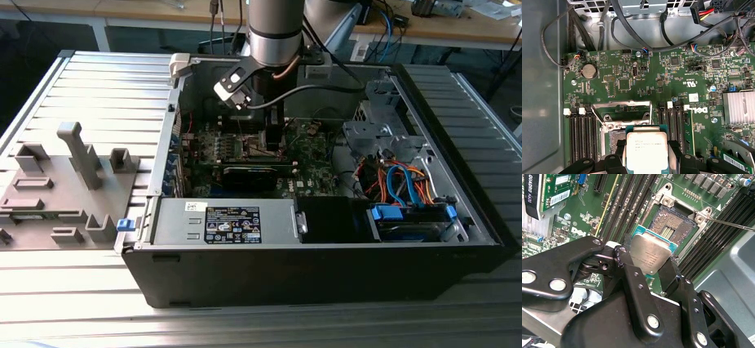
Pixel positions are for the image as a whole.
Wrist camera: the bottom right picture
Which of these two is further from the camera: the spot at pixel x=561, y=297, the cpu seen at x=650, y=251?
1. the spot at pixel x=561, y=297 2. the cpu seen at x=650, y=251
2

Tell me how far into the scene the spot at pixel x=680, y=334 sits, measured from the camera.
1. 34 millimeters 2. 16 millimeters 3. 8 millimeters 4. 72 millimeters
4

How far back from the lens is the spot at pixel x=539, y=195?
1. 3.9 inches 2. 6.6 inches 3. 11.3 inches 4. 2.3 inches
1

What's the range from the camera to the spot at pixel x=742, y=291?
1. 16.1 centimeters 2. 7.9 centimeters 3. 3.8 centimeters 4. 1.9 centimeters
1

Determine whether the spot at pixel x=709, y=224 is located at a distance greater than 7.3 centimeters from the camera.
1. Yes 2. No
1

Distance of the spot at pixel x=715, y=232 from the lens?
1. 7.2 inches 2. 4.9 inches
1

